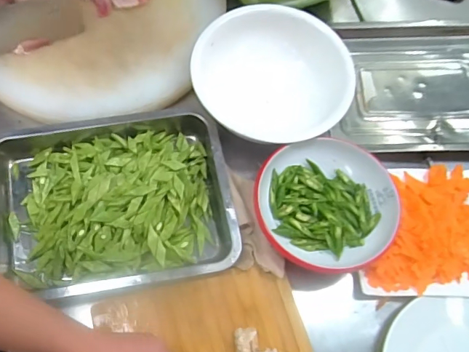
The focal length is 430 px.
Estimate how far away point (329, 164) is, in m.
0.60
